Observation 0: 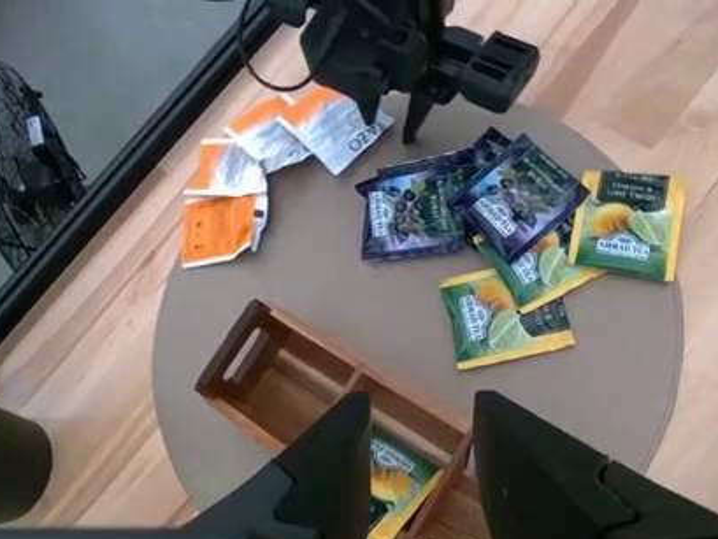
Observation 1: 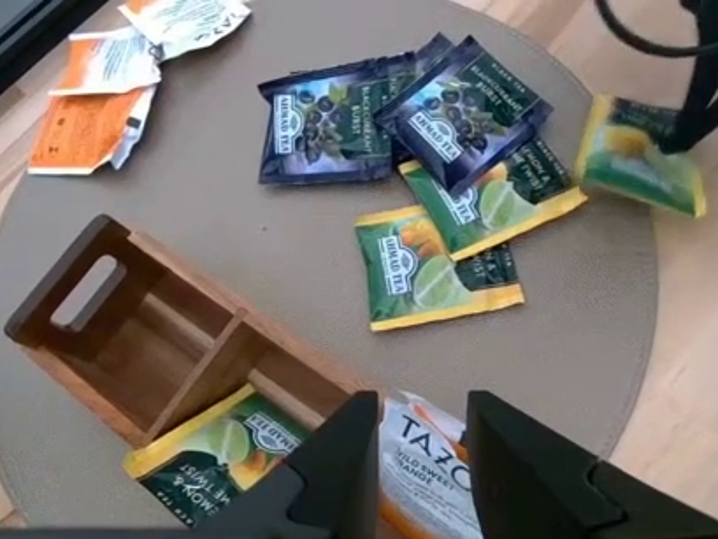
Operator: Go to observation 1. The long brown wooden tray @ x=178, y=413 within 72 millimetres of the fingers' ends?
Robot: no
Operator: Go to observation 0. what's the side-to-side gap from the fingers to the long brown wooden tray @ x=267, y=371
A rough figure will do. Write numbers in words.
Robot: eighty-six millimetres to the left
